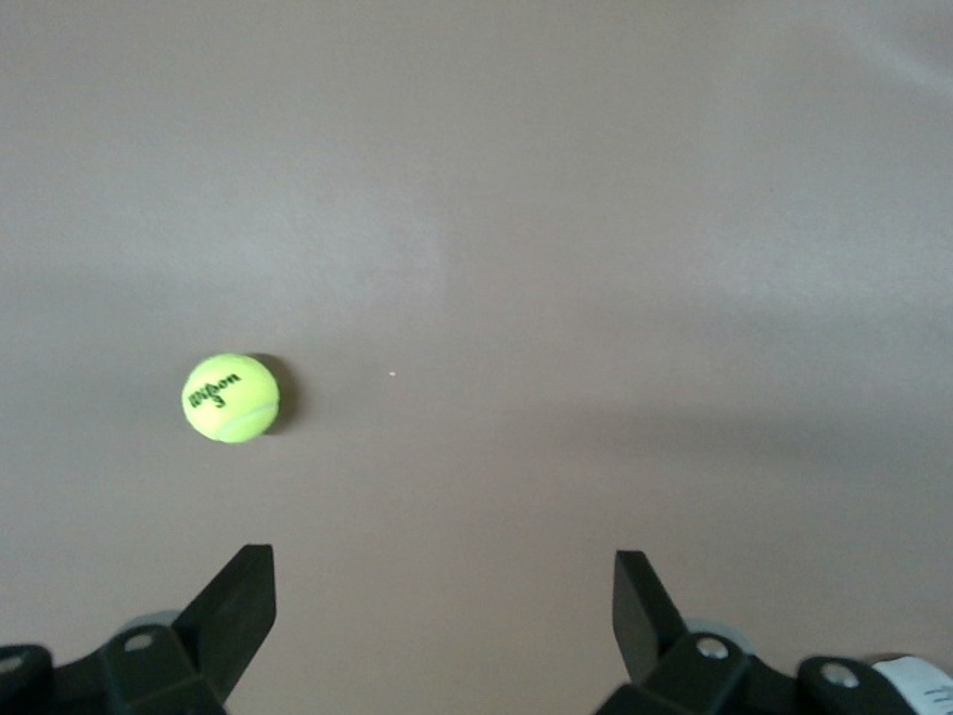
Q: How far is it, along the gripper's heading, from the fingertips to the tennis ball? Reply in plain English.
A: Looks like 260 mm.
Q: Estimate the sideways and vertical offset of the tennis ball from the gripper's line of sight. Reply in plain English.
A: It needs 173 mm to the left and 15 mm up.
